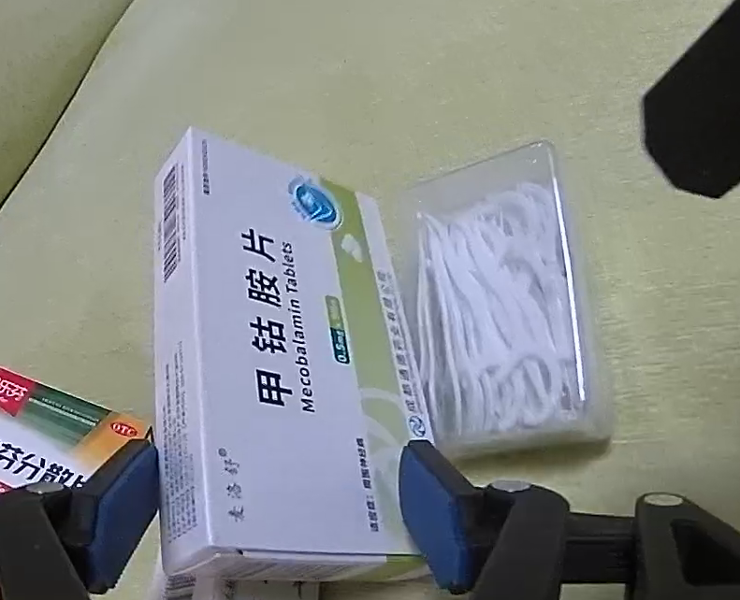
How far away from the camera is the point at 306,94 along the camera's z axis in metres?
0.358

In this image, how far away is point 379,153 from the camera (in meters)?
0.296

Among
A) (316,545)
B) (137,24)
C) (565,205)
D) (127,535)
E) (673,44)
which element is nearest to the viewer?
(127,535)

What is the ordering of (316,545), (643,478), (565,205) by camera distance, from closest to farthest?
(316,545) < (643,478) < (565,205)

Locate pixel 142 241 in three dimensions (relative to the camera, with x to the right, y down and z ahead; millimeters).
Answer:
(-122, -31, 363)

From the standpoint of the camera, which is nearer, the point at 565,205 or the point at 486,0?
the point at 565,205

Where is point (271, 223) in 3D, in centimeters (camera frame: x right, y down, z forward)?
(-2.5, -1.9, 17.5)

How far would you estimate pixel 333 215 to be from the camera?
19.7 cm

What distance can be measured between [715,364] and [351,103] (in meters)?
0.216

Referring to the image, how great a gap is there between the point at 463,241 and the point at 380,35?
192 mm

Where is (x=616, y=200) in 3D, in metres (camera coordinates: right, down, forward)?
(0.082, -0.032, 0.222)

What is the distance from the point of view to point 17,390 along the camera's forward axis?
0.887 feet

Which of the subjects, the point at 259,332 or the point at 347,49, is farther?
the point at 347,49

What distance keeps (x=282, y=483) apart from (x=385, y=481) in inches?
1.11

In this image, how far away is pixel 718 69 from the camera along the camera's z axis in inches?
3.20

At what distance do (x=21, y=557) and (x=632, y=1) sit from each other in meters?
0.300

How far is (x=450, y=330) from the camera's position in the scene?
0.655 feet

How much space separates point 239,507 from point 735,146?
0.103 meters

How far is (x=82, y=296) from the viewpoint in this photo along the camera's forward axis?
1.204 feet

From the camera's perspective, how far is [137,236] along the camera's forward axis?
368 millimetres

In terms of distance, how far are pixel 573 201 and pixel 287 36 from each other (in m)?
0.254

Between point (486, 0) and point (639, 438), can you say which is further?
point (486, 0)

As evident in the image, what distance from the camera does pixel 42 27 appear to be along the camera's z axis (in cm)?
57.7
